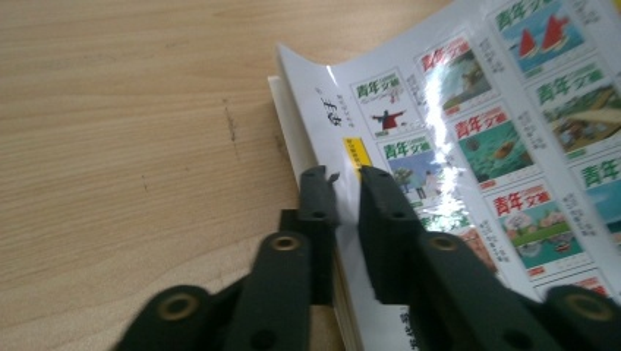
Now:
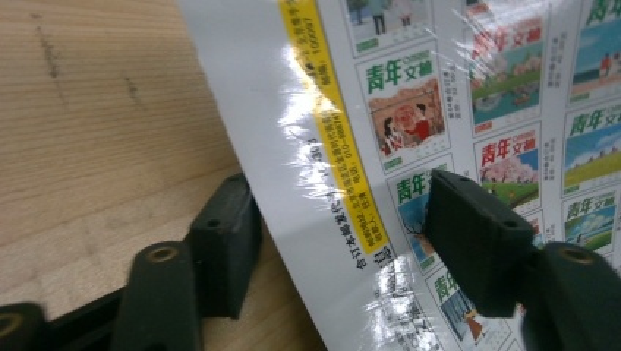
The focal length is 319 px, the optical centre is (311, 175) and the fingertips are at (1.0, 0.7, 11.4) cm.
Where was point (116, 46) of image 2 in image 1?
[270, 113]
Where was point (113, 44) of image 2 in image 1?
[268, 112]
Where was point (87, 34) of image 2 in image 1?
[253, 108]
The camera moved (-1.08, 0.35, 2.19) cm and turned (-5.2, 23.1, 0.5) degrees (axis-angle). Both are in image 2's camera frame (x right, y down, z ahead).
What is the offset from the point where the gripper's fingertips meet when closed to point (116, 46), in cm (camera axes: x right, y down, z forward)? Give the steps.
In image 1: (270, 113)
Lens distortion: small, but the parallax is too slight for a reliable depth
Depth ≈ 12.3 cm
Right of the camera = (x - centre x) × depth / focal length = (116 - 311) × 12.3 / 319 = -7.5 cm
Down from the camera = (y - centre y) × depth / focal length = (46 - 175) × 12.3 / 319 = -5.0 cm
Offset = (right, down, depth) - fingertips = (-7.5, -5.0, 12.3) - (1.0, 0.7, 11.4) = (-8.5, -5.7, 0.9) cm
Would closing now pinch that exact spot? no
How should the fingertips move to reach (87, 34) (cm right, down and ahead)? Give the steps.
In image 1: (253, 108)
Lens distortion: small
With the camera's turn undone = (253, 108) rotated by (5.2, -23.1, -0.5) degrees = (96, 63)
Disparity in y = 63 - 34 = 29 px
Pixels from centre = 63 - 175 = -112 px
Depth = (focal length × move down - pixels from centre × move ahead) / disparity = (319 × 0.35 - (-112) × 2.19) / 29 = (111.65 - (-245.28)) / 29 = 356.93 / 29 = 12.3 cm
Right of the camera = (x - centre x) × depth / focal length = (87 - 311) × 12.3 / 319 = -8.6 cm
Down from the camera = (y - centre y) × depth / focal length = (34 - 175) × 12.3 / 319 = -5.4 cm
Offset = (right, down, depth) - fingertips = (-8.6, -5.4, 12.3) - (1.0, 0.7, 11.4) = (-9.6, -6.1, 0.9) cm
Would closing now pinch that exact spot? no
